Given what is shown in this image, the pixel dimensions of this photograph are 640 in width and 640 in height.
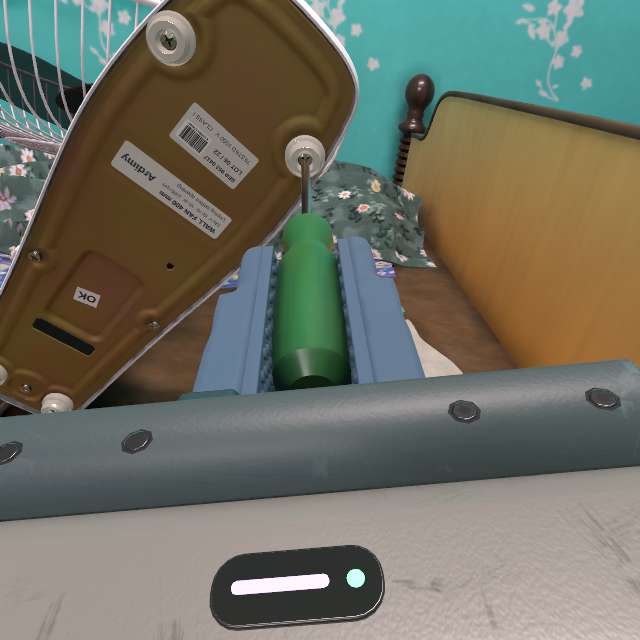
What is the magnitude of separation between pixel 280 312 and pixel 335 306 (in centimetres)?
1.5

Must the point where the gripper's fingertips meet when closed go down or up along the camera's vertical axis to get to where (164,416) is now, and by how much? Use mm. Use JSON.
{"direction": "down", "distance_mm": 34}

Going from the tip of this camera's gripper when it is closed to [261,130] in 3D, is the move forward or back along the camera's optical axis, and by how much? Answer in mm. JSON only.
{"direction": "forward", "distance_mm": 103}

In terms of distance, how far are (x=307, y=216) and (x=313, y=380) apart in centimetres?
8.0

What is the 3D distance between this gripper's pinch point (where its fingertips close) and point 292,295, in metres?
0.030

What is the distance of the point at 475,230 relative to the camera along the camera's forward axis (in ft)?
2.405

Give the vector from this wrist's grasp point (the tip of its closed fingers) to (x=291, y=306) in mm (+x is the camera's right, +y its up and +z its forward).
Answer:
(-4, -14, -32)

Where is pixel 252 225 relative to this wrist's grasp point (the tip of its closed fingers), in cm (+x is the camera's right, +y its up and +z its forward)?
(-3.9, 4.2, 13.6)

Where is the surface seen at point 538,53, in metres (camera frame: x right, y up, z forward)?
(0.546, 0.666, 1.173)

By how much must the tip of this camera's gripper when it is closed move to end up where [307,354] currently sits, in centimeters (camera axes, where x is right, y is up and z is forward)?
(0.1, -2.7, -4.9)

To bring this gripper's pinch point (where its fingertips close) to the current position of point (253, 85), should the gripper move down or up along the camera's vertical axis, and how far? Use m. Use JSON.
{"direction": "up", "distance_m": 0.108}

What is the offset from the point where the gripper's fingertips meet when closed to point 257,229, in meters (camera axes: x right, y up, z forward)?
(-0.036, 0.040, 0.138)

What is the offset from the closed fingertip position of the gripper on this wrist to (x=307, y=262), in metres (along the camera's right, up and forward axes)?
(0.000, 0.000, -0.018)

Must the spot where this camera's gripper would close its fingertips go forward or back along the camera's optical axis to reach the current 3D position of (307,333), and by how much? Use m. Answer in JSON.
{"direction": "back", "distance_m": 0.045}

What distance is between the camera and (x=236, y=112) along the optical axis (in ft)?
0.851

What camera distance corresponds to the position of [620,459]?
0.204ft

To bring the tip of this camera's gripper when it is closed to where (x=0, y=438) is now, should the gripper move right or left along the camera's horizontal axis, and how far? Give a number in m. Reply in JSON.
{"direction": "left", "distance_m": 0.048}

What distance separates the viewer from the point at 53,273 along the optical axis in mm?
317

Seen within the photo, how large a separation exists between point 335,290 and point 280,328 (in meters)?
0.023

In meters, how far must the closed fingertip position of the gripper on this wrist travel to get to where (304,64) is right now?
0.143
